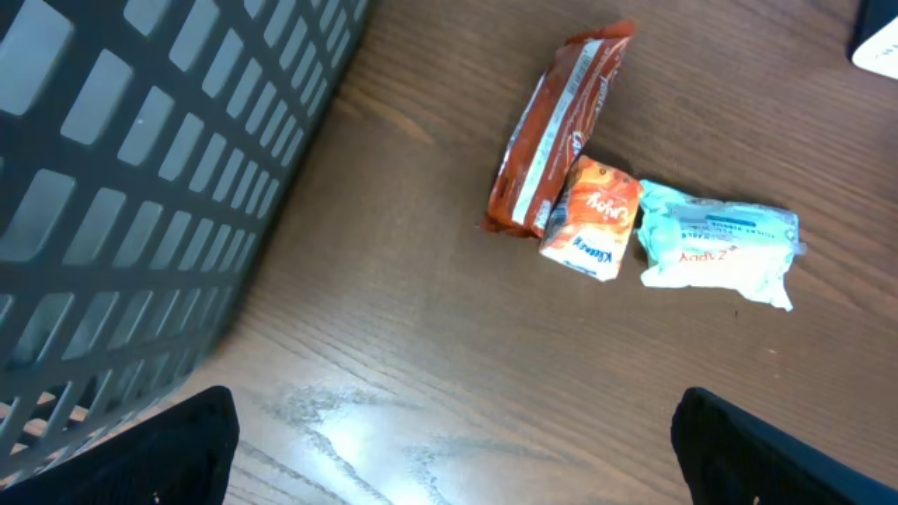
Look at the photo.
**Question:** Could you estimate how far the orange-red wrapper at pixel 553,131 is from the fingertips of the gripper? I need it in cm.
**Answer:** 25.6cm

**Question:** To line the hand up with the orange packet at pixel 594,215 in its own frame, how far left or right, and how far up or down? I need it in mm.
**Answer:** 95mm to the right, then 39mm down

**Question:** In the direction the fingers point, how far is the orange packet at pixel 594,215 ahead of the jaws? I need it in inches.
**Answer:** 8.5in

